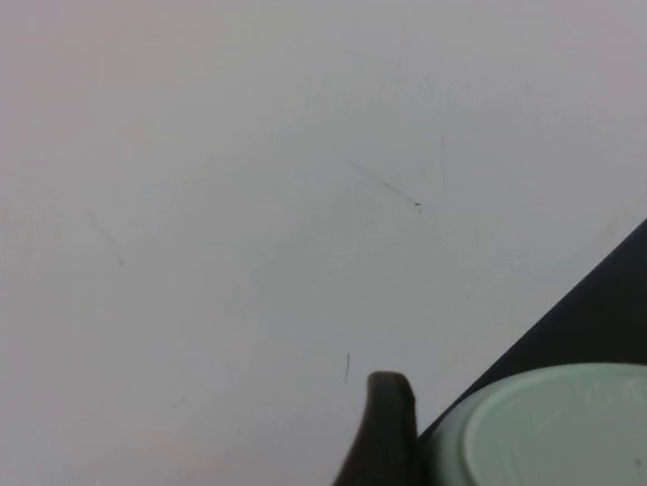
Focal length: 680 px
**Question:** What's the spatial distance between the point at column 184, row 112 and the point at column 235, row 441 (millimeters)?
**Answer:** 240 mm

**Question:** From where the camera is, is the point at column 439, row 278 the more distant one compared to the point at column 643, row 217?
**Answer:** No

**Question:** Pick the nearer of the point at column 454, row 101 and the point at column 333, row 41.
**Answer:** The point at column 333, row 41

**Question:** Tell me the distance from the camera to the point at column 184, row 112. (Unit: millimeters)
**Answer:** 406 mm

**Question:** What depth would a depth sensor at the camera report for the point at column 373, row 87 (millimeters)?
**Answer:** 507 mm

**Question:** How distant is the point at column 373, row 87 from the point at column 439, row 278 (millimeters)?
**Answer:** 199 mm

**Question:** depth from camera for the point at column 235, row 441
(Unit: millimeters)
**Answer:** 493 mm

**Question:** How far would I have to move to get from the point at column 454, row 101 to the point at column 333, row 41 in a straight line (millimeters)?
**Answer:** 148 mm

